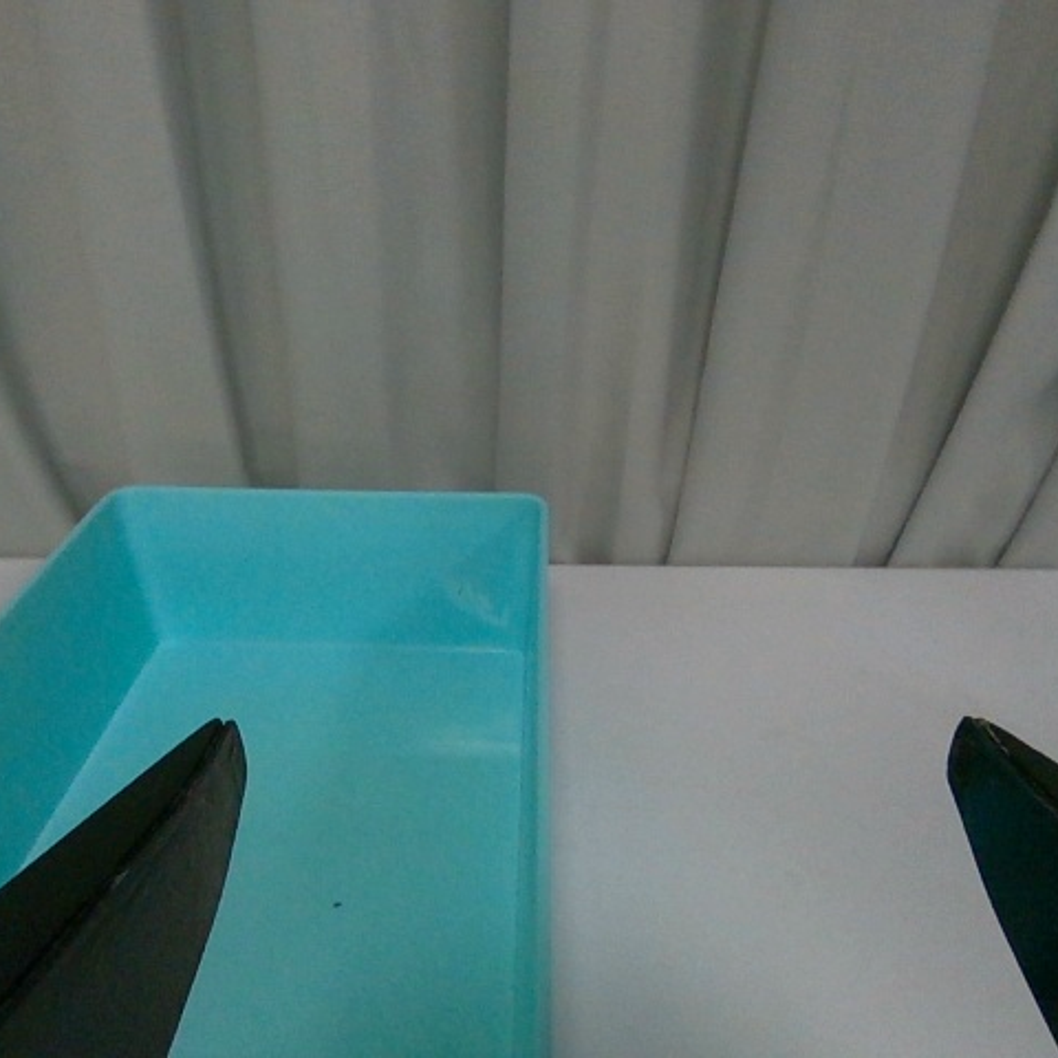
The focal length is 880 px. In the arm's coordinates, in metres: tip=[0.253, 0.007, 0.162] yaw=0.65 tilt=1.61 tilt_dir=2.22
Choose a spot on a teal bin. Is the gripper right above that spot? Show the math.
Teal bin: at (364, 629)
Where the gripper would land: below the picture
Offset right in the picture: about -0.085 m
Offset up in the picture: about 0.361 m
Picture right, in the arm's axes = (cos(yaw), sin(yaw)) = (cos(0.65), sin(0.65)) = (0.796, 0.605)
Picture up, in the arm's axes = (-sin(yaw), cos(yaw)) = (-0.605, 0.796)
Move = offset right * picture right + offset up * picture up = -0.085 * (0.796, 0.605) + 0.361 * (-0.605, 0.796) = (-0.286, 0.236) m
Goal = tip + move = (0.253, 0.007) + (-0.286, 0.236) = (-0.033, 0.243) m
Distance to move = sqrt((-0.286)^2 + 0.236^2) = 0.371 m
Lined up (within 0.02 m)? 0.371 >= 0.02, so no
